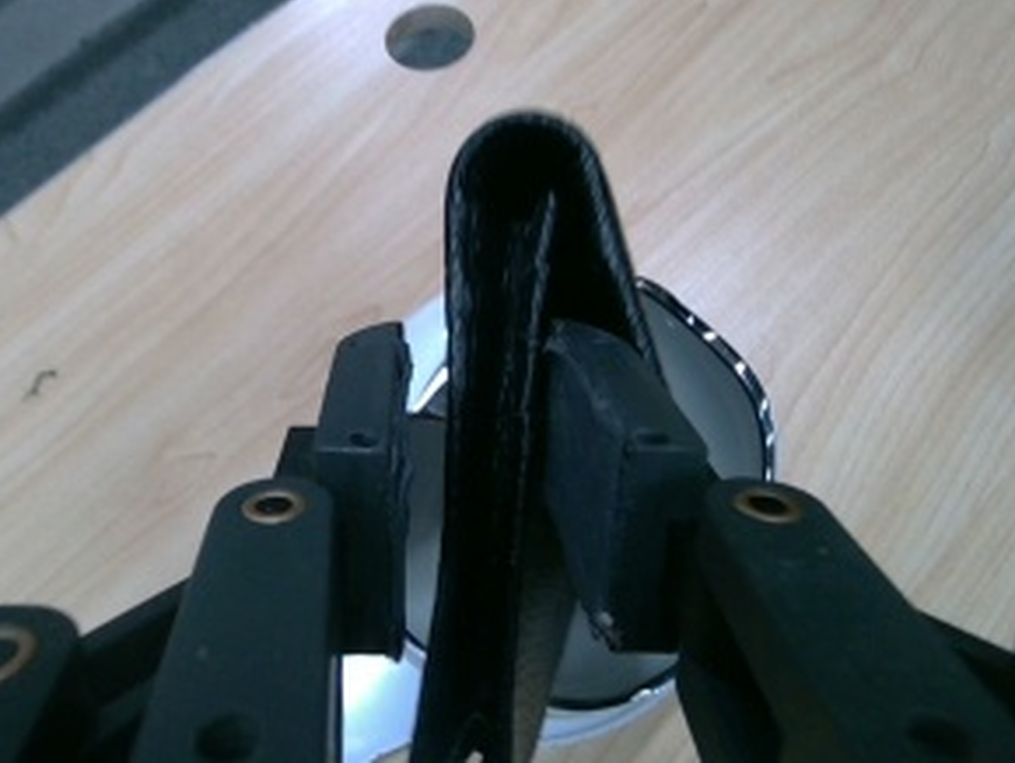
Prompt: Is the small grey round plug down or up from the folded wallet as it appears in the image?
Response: up

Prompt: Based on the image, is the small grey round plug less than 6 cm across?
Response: yes

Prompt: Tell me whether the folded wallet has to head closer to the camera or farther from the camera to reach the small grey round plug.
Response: farther

